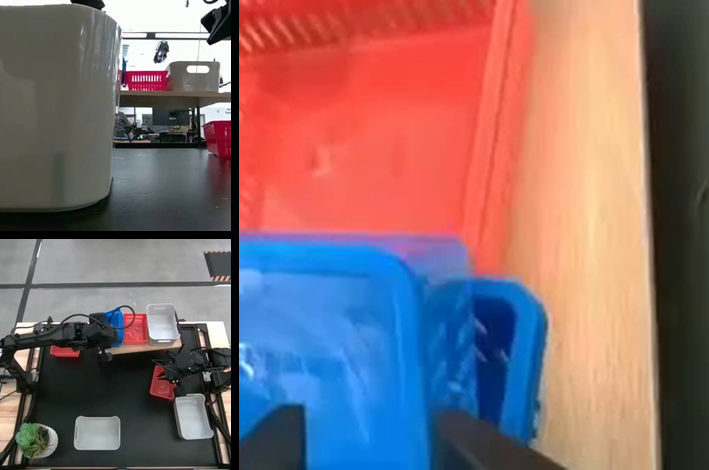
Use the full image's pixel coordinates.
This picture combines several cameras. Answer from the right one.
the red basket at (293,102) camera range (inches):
12.0
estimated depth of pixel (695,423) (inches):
13.8
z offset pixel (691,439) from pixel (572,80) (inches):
3.6
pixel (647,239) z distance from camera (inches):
9.3
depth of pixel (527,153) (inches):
10.0
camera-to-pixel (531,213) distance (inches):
9.7
